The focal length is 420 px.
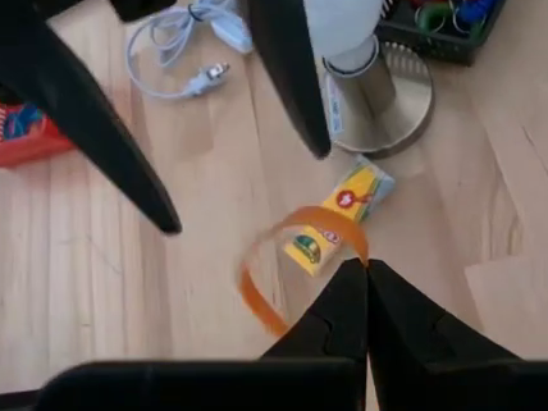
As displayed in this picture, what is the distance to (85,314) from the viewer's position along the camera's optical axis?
0.42 metres

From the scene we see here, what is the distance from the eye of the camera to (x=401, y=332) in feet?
0.21

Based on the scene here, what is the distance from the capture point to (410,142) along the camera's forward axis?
1.034 feet

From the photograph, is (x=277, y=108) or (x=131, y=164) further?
(x=277, y=108)

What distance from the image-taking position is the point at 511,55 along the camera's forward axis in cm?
30.1

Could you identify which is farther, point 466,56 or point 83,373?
point 466,56

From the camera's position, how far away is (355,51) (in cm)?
25.2

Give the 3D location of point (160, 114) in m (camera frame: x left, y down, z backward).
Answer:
(0.115, -0.094, -0.448)

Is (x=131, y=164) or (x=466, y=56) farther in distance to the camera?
(x=466, y=56)

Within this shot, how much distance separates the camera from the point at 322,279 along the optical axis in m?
0.33

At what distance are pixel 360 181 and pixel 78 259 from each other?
304mm

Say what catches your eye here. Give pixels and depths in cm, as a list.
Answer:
- small yellow packet [314,243]: 31.5 cm

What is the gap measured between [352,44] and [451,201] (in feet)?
0.45

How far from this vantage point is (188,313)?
0.37 meters

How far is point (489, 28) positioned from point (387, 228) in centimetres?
16.0

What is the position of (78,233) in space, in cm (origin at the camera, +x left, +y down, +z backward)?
(20.0, 2.9, -45.6)

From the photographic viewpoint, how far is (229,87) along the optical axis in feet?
1.36

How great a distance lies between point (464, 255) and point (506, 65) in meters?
0.15
